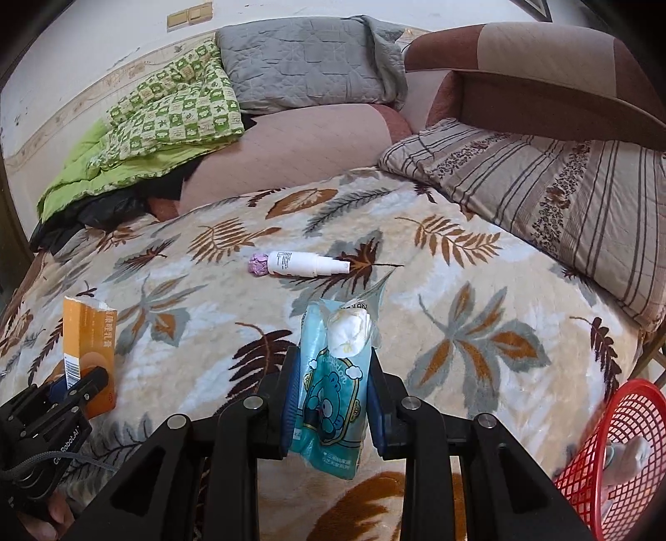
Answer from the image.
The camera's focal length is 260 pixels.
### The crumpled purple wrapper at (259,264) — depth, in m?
Approximately 0.309 m.

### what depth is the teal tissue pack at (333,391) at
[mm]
Roughly 91 mm.

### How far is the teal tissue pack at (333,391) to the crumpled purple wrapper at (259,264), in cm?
Roughly 24.5 cm in a straight line.

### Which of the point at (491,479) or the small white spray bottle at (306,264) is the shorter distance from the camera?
The point at (491,479) is closest.

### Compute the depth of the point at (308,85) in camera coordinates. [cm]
Roughly 58.9 cm.

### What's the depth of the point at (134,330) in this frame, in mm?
Somewhere near 246 mm.

